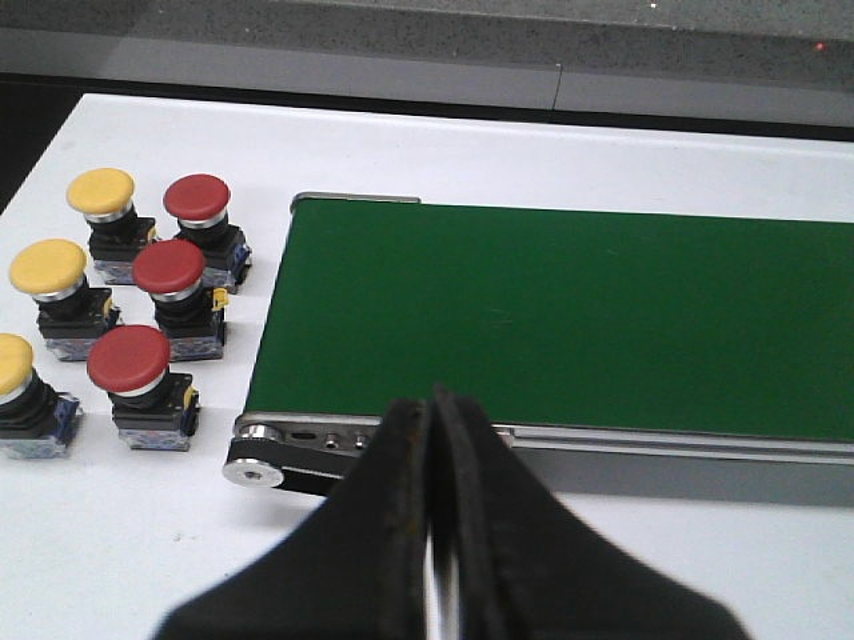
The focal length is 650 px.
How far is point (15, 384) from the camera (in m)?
0.311
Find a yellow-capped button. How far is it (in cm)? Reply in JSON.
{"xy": [16, 352], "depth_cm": 31.7}
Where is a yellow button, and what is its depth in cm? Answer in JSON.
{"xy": [99, 192], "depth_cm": 39.0}
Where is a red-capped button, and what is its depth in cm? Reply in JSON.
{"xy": [128, 356], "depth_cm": 31.7}
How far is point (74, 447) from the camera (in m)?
0.366
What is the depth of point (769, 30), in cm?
49.4
